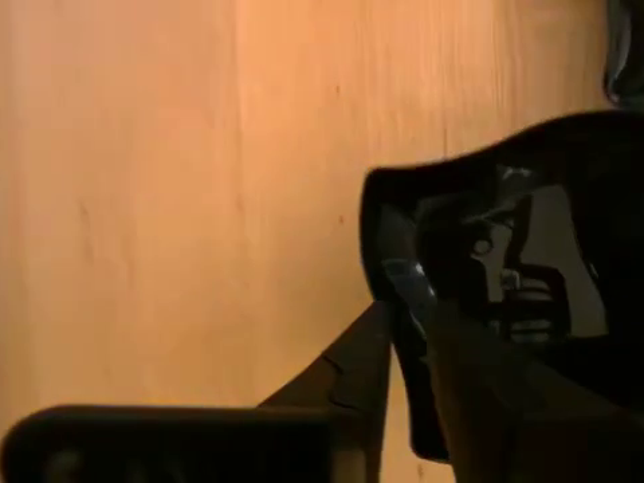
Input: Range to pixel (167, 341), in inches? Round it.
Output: 7 inches
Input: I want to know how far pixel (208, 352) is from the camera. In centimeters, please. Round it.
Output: 17 centimeters
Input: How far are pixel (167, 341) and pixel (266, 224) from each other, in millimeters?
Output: 59 millimeters
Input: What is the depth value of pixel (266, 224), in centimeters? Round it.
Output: 16 centimeters
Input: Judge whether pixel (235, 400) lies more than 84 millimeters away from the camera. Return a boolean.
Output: true
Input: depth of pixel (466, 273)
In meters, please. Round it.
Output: 0.13 meters
